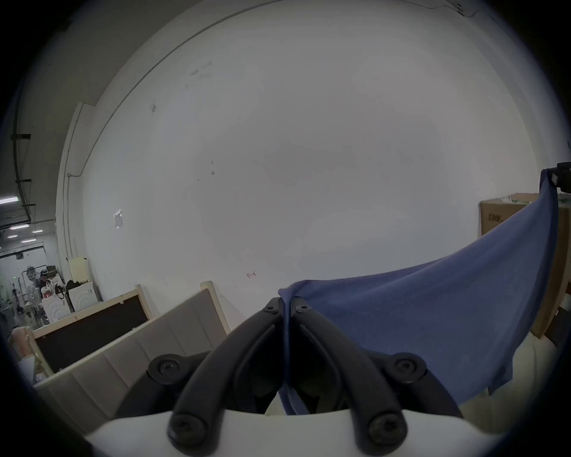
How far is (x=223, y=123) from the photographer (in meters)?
0.75

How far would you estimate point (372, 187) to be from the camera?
0.62 metres

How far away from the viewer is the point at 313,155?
0.67 m

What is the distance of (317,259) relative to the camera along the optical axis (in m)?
0.71

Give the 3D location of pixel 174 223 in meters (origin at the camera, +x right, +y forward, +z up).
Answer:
(-0.670, 0.876, 0.036)

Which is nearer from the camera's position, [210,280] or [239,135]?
[239,135]

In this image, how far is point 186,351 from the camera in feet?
1.70

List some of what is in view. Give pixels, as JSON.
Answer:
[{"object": "shirt", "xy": [432, 325]}]

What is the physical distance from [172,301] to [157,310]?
30.3cm

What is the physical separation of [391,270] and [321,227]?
1.199ft

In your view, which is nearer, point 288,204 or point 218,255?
point 288,204

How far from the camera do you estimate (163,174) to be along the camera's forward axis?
0.87m

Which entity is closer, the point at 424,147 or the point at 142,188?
the point at 424,147

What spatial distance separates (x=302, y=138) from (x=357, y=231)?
0.46 metres

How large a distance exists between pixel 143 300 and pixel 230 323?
35.77 inches

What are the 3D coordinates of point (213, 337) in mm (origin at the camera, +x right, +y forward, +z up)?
(-370, 707, -560)

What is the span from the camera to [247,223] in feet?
2.52

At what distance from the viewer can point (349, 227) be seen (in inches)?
26.06
